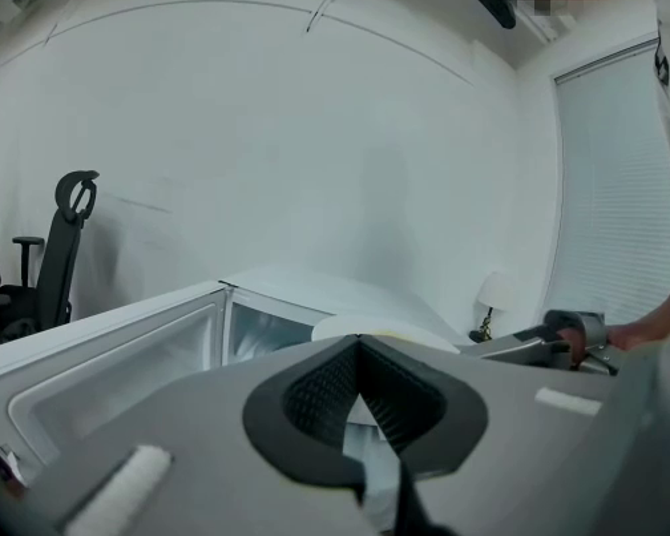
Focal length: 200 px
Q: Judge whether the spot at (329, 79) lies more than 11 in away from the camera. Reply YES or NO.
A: YES
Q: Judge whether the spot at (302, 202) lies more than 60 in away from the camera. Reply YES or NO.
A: NO
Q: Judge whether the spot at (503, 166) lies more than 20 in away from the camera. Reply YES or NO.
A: YES
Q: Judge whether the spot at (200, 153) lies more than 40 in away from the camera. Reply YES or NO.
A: NO
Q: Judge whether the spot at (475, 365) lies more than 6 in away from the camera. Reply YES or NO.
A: NO
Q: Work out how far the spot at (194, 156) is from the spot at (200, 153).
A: Close to 0.023 m.
